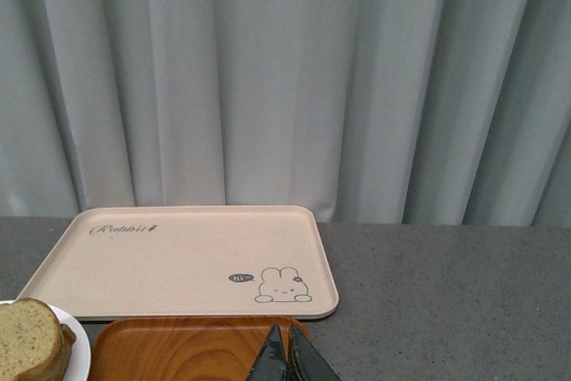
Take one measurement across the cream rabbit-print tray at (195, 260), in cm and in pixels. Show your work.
Physical size ~ 37.5 cm
Edges: (41, 263), (327, 262)
Size in pixels = sqrt((327 - 41)**2 + (263 - 262)**2) = 286 px
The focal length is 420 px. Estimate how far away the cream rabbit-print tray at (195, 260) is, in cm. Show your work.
Depth = focal length * physical size / size in pixels = 420 * 37.5 / 286 = 55.1 cm
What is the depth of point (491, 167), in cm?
62.3
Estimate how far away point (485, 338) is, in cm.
43.0
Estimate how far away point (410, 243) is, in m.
0.60
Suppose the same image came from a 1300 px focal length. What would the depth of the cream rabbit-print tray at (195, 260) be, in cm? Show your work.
Depth = focal length * physical size / size in pixels = 1300 * 37.5 / 286 = 170.5 cm
